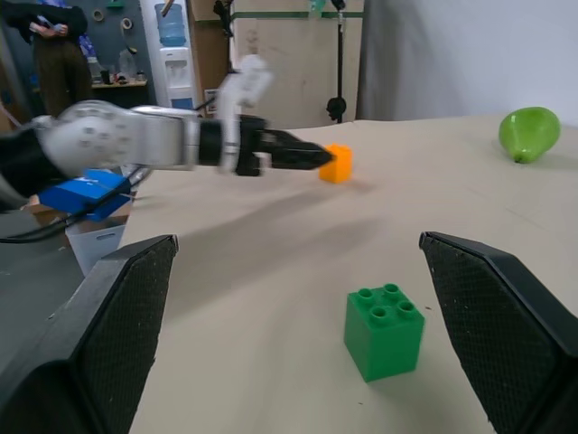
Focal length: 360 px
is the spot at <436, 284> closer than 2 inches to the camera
No.

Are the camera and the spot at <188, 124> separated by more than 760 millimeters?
No.

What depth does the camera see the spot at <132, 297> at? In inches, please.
3 inches, roughly.

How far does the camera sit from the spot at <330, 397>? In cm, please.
About 19 centimeters from the camera.

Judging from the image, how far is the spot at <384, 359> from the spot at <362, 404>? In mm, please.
26 millimeters or so.

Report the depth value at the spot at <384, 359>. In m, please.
0.19 meters, roughly.

